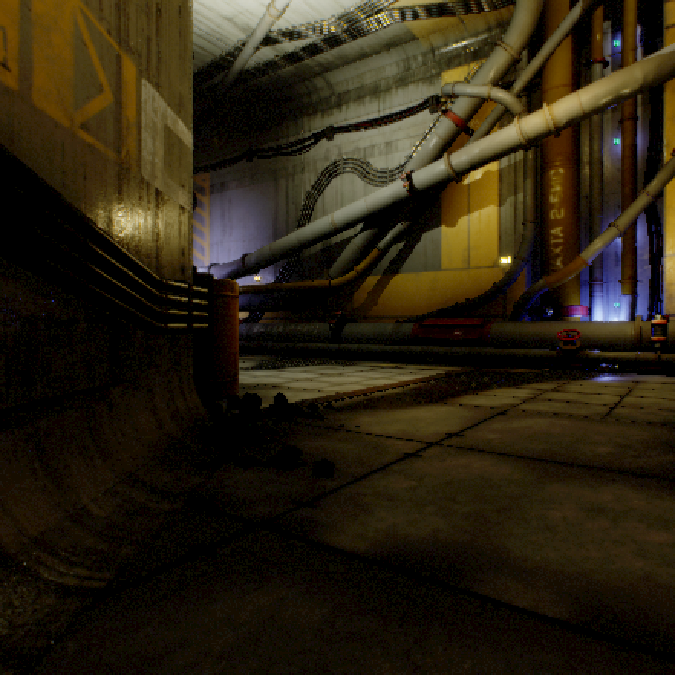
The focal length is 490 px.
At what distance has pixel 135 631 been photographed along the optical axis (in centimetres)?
123

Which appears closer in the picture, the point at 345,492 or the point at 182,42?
the point at 345,492

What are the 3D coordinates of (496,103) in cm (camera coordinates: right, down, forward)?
(340, -500, 1015)

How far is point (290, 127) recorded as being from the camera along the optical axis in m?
13.6

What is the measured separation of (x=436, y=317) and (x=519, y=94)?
483 cm

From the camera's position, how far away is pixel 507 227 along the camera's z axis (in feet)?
33.1

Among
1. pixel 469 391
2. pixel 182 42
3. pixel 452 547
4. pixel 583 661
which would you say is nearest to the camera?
pixel 583 661

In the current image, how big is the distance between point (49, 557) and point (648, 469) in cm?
264

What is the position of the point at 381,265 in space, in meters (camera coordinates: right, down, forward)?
(1.11, -1.79, 11.95)

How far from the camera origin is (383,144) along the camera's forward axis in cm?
1184

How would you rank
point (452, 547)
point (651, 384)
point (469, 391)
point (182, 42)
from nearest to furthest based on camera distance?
point (452, 547) < point (182, 42) < point (469, 391) < point (651, 384)

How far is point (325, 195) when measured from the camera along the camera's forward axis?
12949 mm

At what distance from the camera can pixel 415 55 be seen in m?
11.2

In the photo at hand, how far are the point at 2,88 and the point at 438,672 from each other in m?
2.03

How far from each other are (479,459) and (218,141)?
49.8 ft

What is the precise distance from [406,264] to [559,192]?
367 centimetres

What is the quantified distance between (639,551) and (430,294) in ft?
32.2

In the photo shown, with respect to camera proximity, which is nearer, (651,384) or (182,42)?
(182,42)

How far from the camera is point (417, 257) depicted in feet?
37.3

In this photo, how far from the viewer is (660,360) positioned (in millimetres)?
7136

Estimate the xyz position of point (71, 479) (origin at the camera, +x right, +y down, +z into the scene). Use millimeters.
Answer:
(-960, 511, 1827)

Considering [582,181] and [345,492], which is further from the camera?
[582,181]

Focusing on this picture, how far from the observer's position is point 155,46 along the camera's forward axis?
8.98 feet
